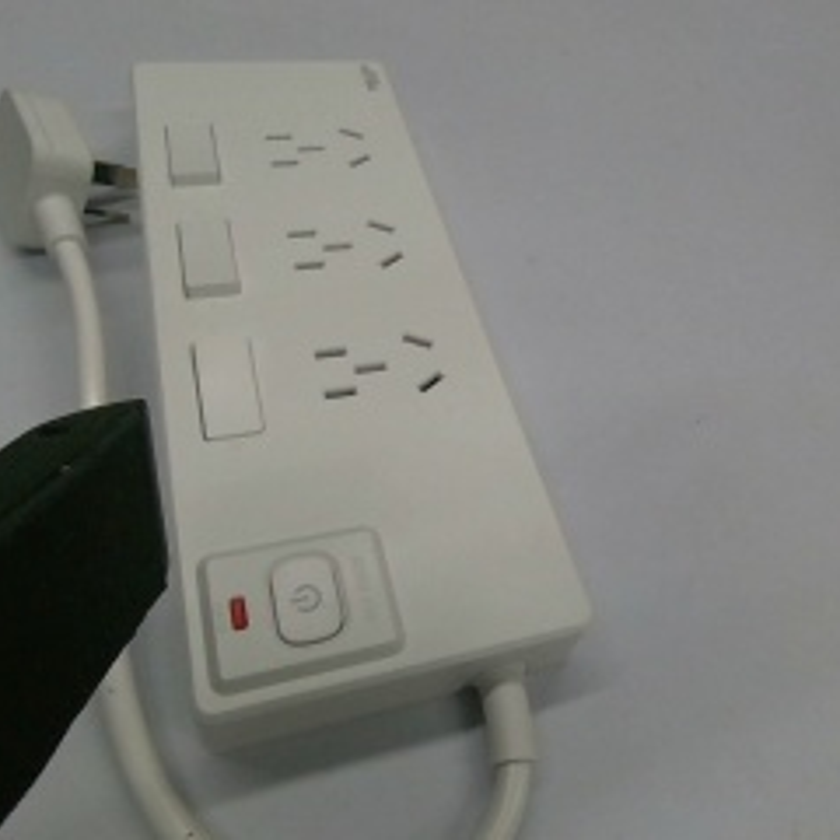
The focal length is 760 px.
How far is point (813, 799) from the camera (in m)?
0.177
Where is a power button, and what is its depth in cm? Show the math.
Pixel: (306, 579)
Opposite edges: (308, 554), (308, 642)
Span in the image = 642 − 554 = 88 px
Real span ≈ 1.8 cm
Distance from the camera = focal length × real span ÷ span in the image = 760 × 1.8 ÷ 88 = 15.5 cm
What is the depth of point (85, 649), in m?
0.076
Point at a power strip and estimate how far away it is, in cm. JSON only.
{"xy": [379, 572], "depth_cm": 16.2}
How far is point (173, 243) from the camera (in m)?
0.206
